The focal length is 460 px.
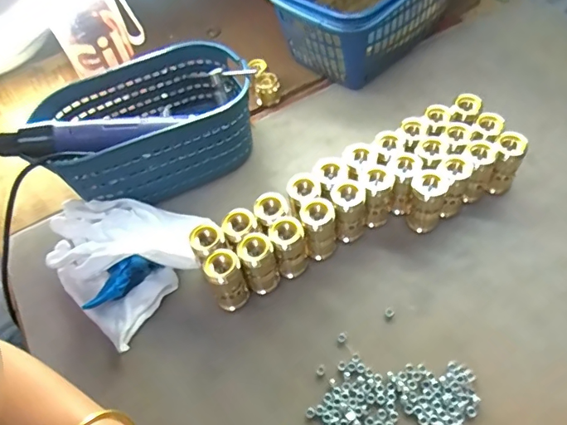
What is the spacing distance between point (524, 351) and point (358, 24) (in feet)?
1.230

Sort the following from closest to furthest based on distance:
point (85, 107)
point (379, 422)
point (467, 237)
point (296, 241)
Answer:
point (379, 422) < point (296, 241) < point (467, 237) < point (85, 107)

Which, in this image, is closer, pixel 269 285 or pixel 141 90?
pixel 269 285

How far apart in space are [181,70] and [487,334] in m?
0.441

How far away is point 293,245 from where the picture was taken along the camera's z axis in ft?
1.356

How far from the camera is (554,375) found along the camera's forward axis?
36.7 centimetres

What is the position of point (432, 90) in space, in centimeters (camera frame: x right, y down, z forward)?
(18.2, -14.8, 56.7)

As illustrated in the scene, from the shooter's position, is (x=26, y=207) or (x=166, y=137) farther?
(x=26, y=207)

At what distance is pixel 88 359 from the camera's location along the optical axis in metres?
0.441

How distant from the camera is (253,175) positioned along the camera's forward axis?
53.6cm

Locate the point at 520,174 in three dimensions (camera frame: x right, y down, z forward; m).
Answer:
(0.258, -0.040, 0.492)

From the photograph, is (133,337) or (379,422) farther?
(133,337)

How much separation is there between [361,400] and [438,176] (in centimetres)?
21.6

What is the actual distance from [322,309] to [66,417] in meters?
0.227

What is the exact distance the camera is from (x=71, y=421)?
11.35 inches

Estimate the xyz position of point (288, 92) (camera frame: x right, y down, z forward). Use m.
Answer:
(0.007, -0.153, 0.606)

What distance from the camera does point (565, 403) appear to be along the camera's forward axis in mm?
353

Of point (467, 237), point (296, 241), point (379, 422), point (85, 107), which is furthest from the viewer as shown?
point (85, 107)

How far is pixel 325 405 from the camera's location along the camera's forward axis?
37.0 centimetres

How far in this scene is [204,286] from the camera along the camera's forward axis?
0.455 metres

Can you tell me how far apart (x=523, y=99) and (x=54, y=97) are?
537mm

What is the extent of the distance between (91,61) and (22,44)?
0.180 metres

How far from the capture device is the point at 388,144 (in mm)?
466
